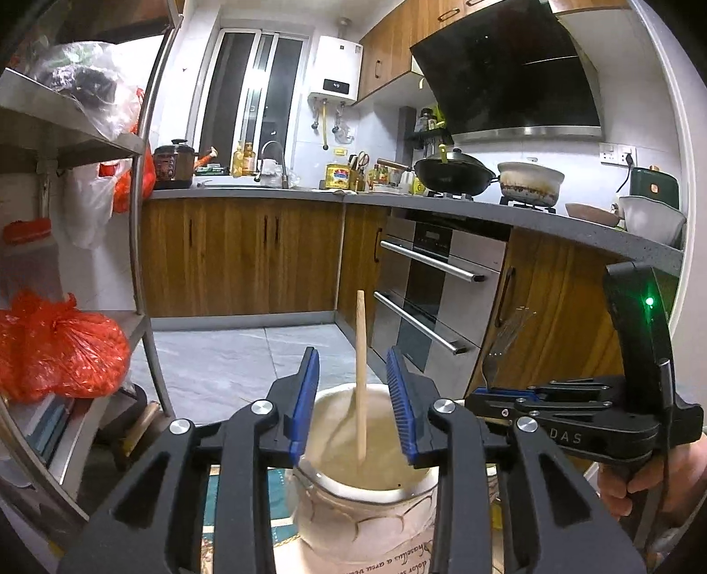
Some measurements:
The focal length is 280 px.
**With the oven at (425, 299) as zero, what's the depth of the point at (377, 56)? I need it in cm.**
46.6 centimeters

**How far is the point at (332, 266) from where the picture was taken? I need it in cm.**
158.0 centimeters

**How far away does the cream ceramic jar at (362, 509) sit from the point where this was shot? I need it in cm.**
9.1 centimeters

**depth from camera for the point at (572, 251)
I need it in cm.**
41.8 centimeters

**How far back from the lens is the point at (126, 275)? I need it in cm.**
106.2 centimeters

